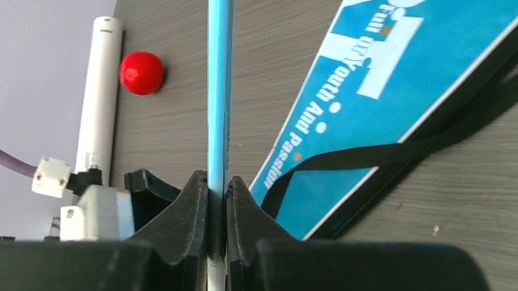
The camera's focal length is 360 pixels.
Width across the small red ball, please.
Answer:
The true width of the small red ball is 7.5 cm.
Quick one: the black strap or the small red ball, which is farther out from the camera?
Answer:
Of the small red ball and the black strap, the more remote from the camera is the small red ball.
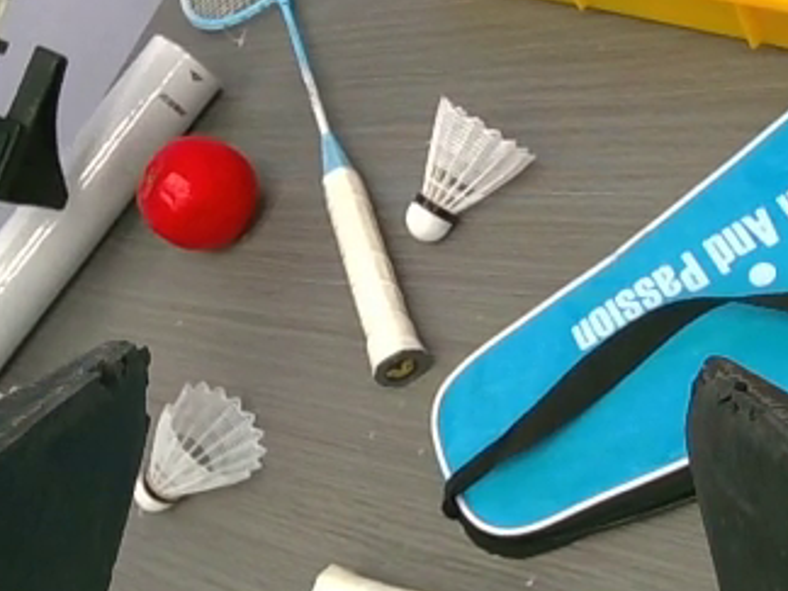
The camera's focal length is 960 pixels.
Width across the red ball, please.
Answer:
The true width of the red ball is 7.9 cm.
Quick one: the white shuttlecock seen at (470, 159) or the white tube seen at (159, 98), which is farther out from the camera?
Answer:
Of the white tube seen at (159, 98) and the white shuttlecock seen at (470, 159), the more remote from the camera is the white tube.
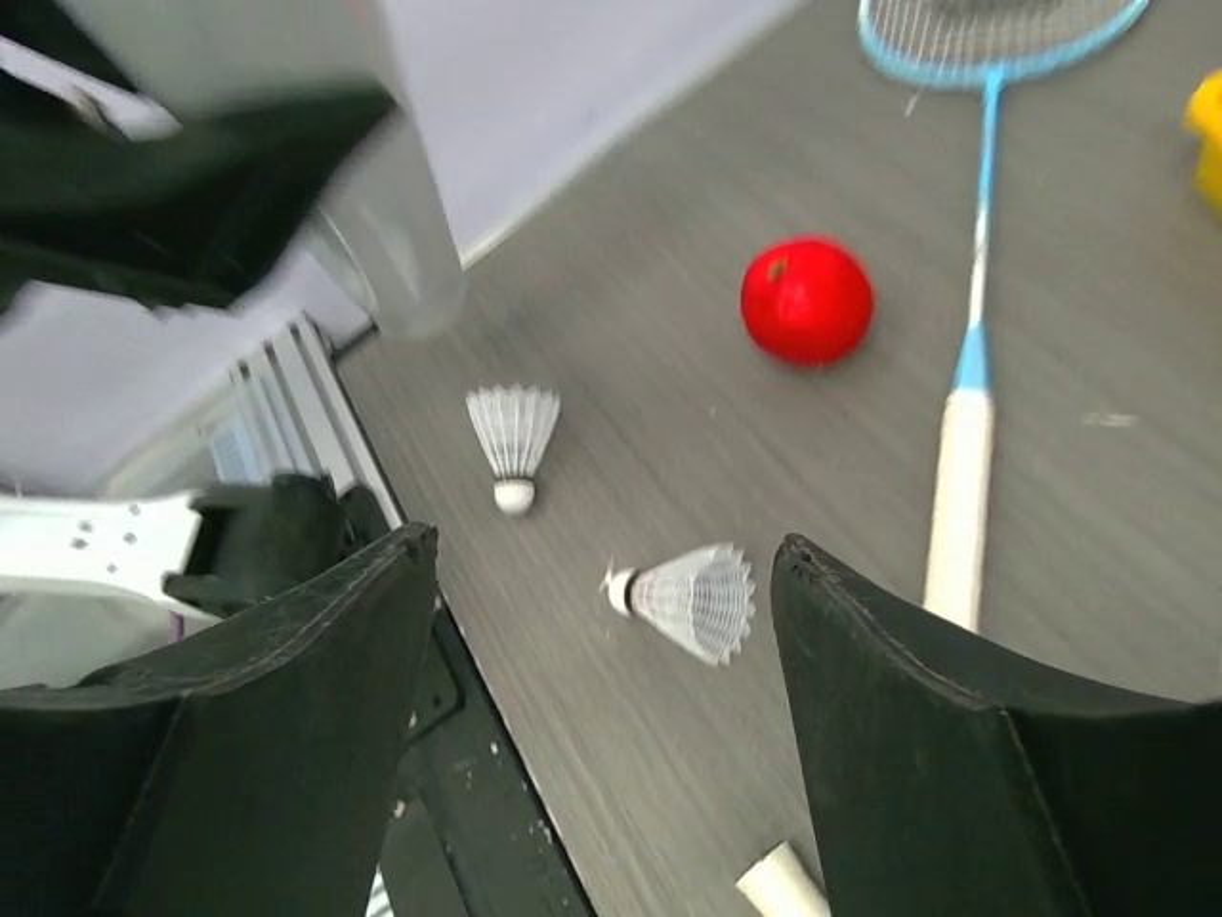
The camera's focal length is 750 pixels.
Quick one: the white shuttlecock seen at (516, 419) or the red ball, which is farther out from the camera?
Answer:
Of the red ball and the white shuttlecock seen at (516, 419), the more remote from the camera is the white shuttlecock.
